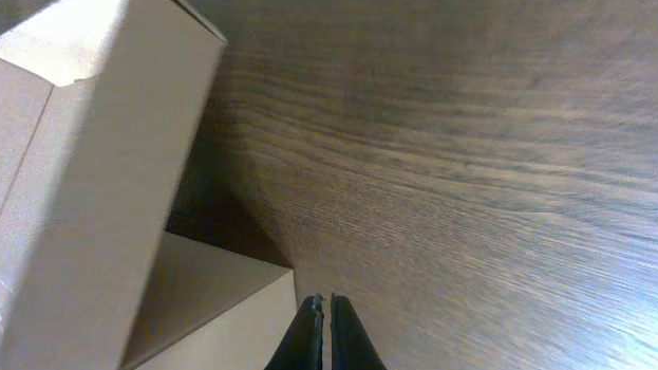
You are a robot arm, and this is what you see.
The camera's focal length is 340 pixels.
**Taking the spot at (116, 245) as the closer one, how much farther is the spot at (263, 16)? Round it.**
Roughly 6 cm

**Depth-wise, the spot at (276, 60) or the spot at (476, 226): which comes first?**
The spot at (476, 226)

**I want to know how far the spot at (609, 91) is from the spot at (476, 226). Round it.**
Roughly 6 cm

